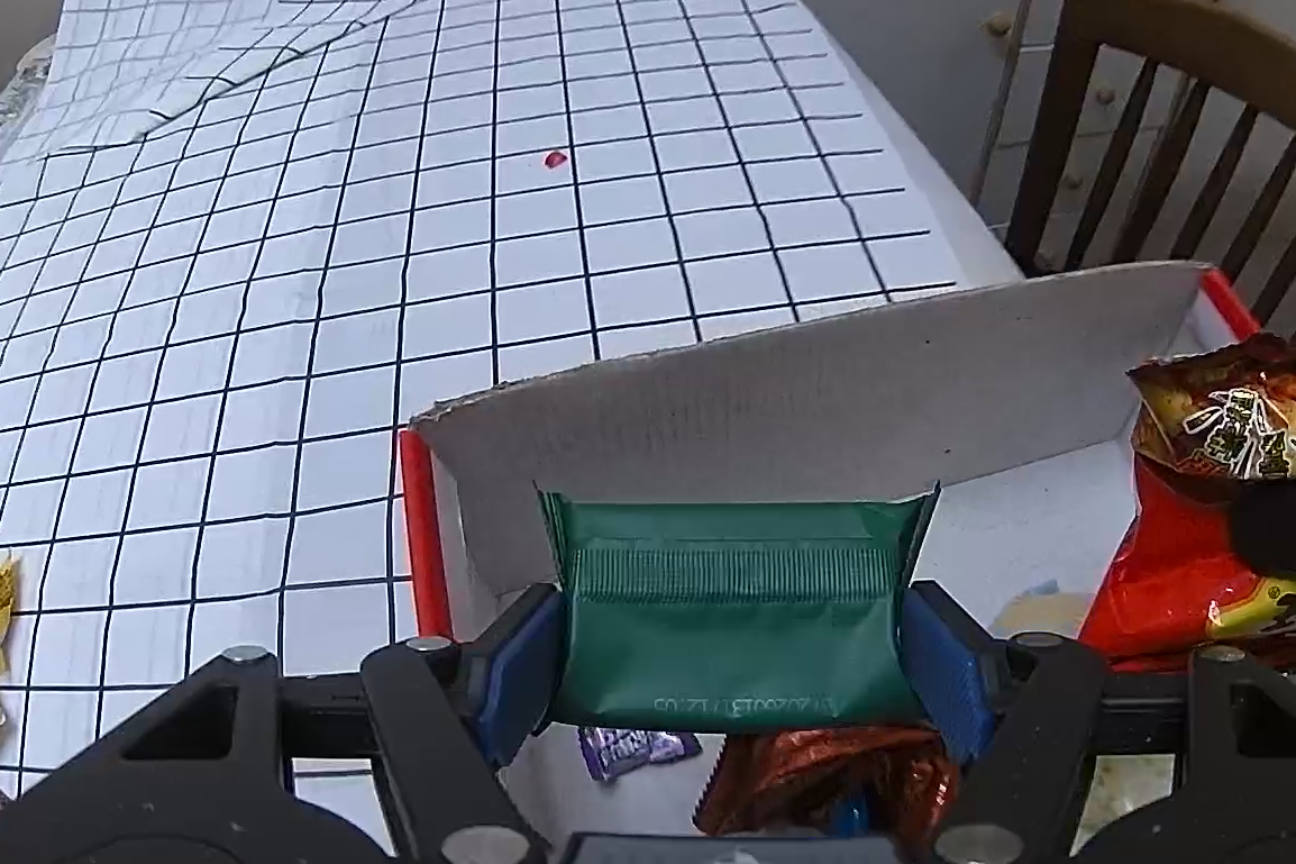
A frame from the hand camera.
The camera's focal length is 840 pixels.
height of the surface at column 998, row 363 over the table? about 3.0 in
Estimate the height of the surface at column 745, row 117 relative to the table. about 0.0 in
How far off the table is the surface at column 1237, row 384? about 6.8 in
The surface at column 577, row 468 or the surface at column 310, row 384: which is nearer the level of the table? the surface at column 310, row 384
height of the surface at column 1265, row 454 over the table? about 6.6 in
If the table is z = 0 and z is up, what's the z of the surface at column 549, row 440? about 3.5 in
